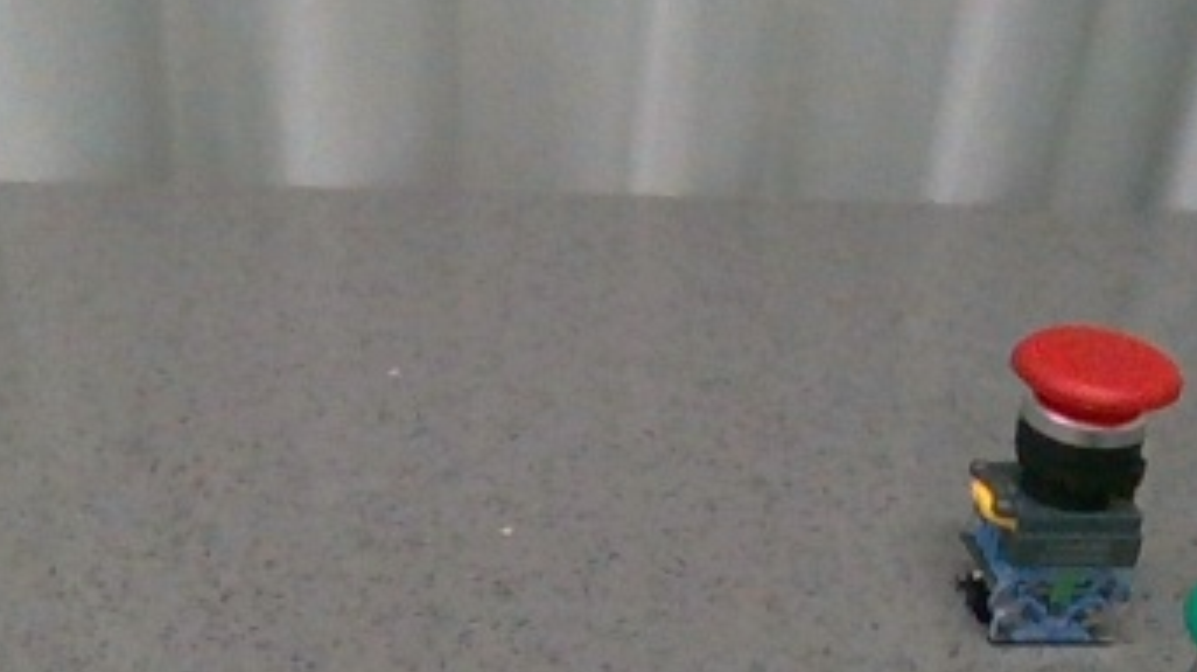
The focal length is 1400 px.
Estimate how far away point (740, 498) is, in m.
0.421
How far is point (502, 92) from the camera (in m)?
0.659
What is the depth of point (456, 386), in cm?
48.4
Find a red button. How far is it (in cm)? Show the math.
Location: (1093, 376)
Opposite edges: (1020, 376), (1181, 376)
Span in pixels = 1181 - 1020 = 161 px
Real span ≈ 3.7 cm
Depth = focal length × real span / span in pixels = 1400 × 3.7 / 161 = 32.2 cm
